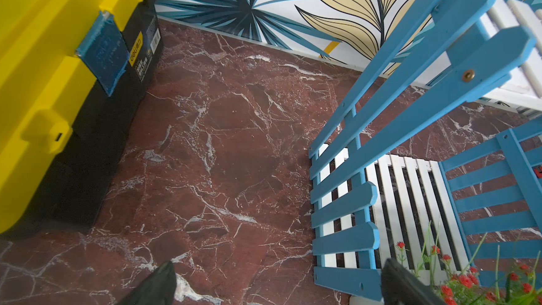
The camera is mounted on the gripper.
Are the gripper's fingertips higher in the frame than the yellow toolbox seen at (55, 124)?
No.
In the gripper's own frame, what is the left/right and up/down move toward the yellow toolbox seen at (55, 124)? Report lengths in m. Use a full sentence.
The in-plane displacement from the gripper axis to the yellow toolbox seen at (55, 124) amounts to 0.193 m to the left and 0.026 m up.
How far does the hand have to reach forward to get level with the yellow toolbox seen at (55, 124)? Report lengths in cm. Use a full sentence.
Depth-wise, along the approach, the yellow toolbox seen at (55, 124) lies in front of the fingers by 10.7 cm.
